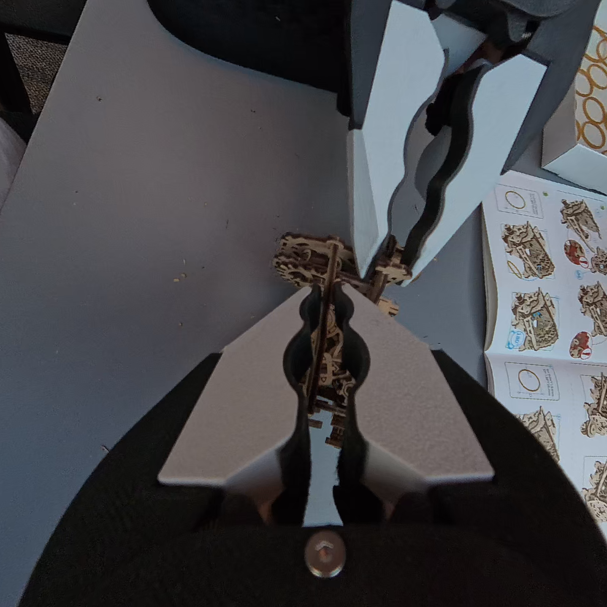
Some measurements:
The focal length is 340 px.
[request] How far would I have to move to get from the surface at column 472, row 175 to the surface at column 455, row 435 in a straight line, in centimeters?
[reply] 11.7cm
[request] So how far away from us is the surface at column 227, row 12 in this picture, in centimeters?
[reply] 22.3cm
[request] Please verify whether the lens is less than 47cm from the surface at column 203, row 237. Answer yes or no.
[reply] yes
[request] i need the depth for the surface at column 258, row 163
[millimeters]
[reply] 229mm
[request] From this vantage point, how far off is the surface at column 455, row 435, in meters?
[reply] 0.068m
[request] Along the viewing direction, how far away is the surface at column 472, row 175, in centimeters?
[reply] 14.1cm
